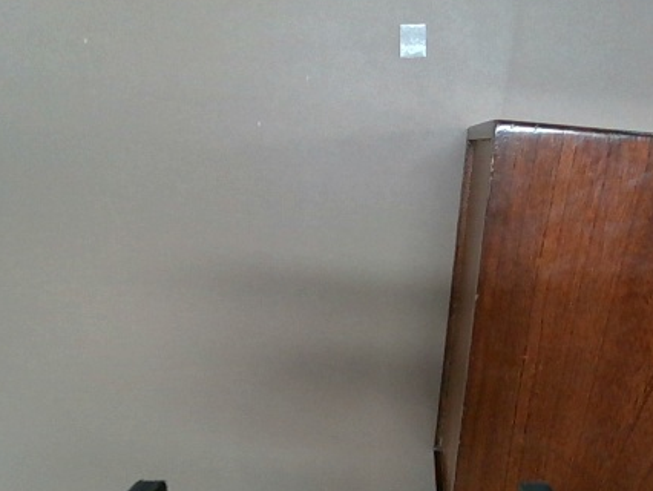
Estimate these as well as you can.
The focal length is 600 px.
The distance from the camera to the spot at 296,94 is 58.3 centimetres.
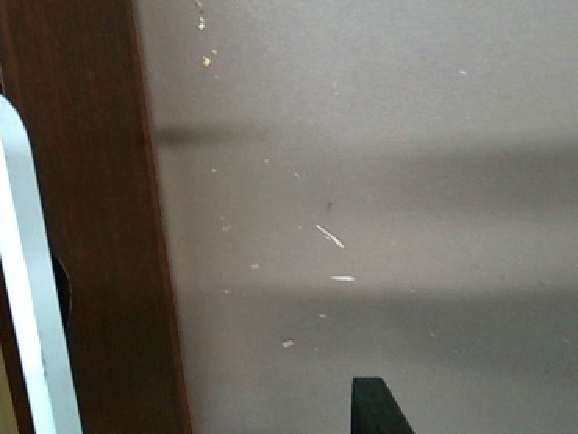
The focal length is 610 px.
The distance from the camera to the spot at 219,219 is 31.2 centimetres.
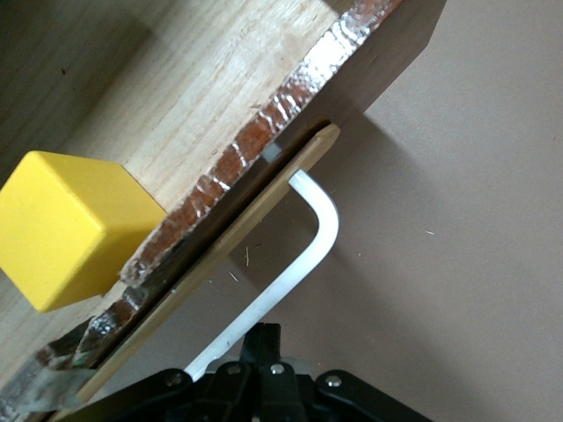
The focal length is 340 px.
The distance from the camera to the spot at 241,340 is 21.5 centimetres.
